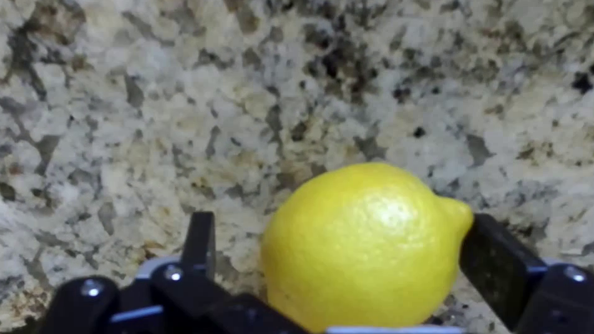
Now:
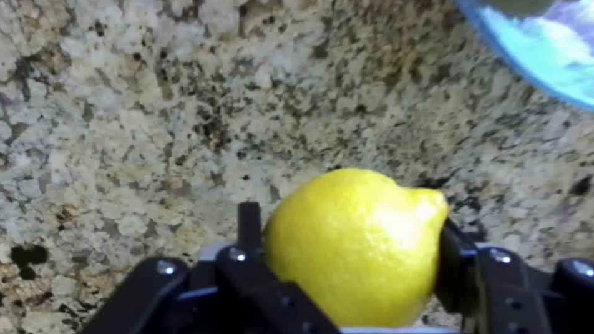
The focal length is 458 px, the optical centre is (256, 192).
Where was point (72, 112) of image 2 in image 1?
[111, 97]
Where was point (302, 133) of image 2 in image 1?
[510, 20]
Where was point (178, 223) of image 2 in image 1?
hidden
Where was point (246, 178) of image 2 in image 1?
[419, 133]
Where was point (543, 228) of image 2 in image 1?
out of view
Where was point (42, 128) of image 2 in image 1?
[78, 137]
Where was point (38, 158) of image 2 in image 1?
[88, 184]
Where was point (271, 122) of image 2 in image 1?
[445, 15]
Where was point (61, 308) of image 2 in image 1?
out of view
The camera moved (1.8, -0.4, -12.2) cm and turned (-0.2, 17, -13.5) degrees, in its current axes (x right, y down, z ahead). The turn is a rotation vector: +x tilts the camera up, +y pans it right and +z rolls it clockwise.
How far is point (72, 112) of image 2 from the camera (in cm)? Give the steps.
In image 1: (111, 97)
Lens distortion: small
With the camera's turn undone = (111, 97) rotated by (0.2, -17, 13.5) degrees = (-26, 28)
Shift in x = -26 - 72 = -98 px
Pixels from centre = -26 - 256 = -282 px
Depth = (focal length * move right - pixels from centre * move ahead) / shift = (458 * 1.8 - (-282) * (-12.2)) / (-98) = (824.4 - 3440.4) / (-98) = -2616 / (-98) = 26.7 cm
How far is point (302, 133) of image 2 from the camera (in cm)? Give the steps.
In image 1: (510, 20)
Lens distortion: small
With the camera's turn undone = (510, 20) rotated by (0.2, -17, 13.5) degrees = (383, 80)
Shift in x = 383 - 302 = 81 px
Pixels from centre = 383 - 256 = 127 px
Depth = (focal length * move right - pixels from centre * move ahead) / shift = (458 * 1.8 - 127 * (-12.2)) / 81 = (824.4 - (-1549.4)) / 81 = 2373.8 / 81 = 29.3 cm
